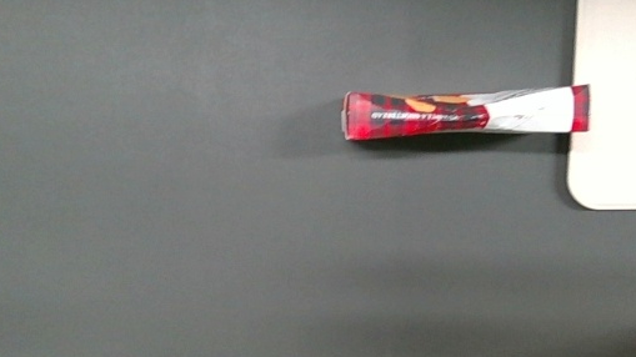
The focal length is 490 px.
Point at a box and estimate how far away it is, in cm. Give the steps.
Location: (465, 114)
Edges: (341, 117), (588, 109)
Size in the image = √((588 − 341)² + (117 − 109)²) = 247 px
Actual size ≈ 20.9 cm
Distance from the camera = focal length × actual size ÷ size in the image = 490 × 20.9 ÷ 247 = 41.5 cm
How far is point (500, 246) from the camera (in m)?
0.527
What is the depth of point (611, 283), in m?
0.527
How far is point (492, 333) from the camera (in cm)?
54.1
